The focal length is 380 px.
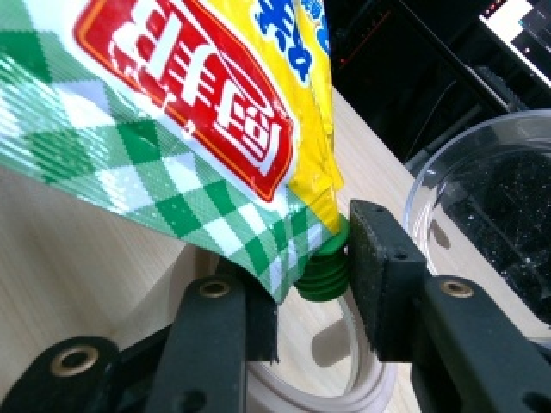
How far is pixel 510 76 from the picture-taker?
149.7 centimetres

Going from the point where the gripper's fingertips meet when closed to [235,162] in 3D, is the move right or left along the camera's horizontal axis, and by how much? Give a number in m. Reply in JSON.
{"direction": "left", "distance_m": 0.019}

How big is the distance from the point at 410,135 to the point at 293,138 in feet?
6.19

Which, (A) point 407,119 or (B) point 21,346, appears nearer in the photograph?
(B) point 21,346

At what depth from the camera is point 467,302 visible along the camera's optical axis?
0.07 meters

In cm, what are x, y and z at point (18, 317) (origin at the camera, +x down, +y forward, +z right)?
(4.4, 15.0, -10.3)

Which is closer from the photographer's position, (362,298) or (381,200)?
(362,298)

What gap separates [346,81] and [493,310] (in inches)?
79.74

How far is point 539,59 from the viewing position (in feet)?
4.41

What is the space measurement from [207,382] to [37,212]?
170 mm

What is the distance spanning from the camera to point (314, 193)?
0.08 meters

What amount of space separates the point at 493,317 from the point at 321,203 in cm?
4.1

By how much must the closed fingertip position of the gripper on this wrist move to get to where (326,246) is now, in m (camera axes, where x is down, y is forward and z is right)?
(0.004, -0.016, 0.002)

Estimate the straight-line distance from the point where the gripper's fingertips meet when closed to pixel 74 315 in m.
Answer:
0.12

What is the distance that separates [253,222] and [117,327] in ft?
0.43

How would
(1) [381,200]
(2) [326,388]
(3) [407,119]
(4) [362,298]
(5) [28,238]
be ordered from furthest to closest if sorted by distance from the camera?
(3) [407,119] > (1) [381,200] > (2) [326,388] > (5) [28,238] > (4) [362,298]

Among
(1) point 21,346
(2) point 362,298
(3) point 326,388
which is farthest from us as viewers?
(3) point 326,388

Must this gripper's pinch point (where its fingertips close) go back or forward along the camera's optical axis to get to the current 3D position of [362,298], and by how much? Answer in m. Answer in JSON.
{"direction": "back", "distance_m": 0.022}

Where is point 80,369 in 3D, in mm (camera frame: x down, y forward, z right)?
(24, 55, -28)

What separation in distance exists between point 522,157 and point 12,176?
227mm

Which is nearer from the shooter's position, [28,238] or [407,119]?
[28,238]

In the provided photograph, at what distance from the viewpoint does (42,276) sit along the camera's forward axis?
165mm

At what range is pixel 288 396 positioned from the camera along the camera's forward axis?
78mm

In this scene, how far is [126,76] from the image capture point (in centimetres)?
5.8

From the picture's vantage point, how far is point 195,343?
0.188 feet

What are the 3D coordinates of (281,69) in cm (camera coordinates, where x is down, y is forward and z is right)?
(-3.2, 8.6, 0.1)

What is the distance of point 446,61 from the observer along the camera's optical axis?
110.8 cm
